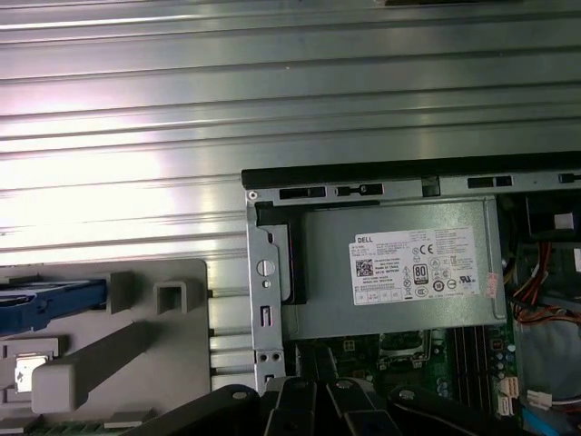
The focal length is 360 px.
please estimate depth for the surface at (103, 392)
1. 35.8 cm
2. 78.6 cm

1

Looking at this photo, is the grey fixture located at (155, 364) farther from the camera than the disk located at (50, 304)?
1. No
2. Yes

2

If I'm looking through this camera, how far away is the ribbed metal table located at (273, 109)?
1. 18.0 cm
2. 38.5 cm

2

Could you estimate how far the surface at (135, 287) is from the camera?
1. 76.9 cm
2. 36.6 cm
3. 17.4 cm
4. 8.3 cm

2

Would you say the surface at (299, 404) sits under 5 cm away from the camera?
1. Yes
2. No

2

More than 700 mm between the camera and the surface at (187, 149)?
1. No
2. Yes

1

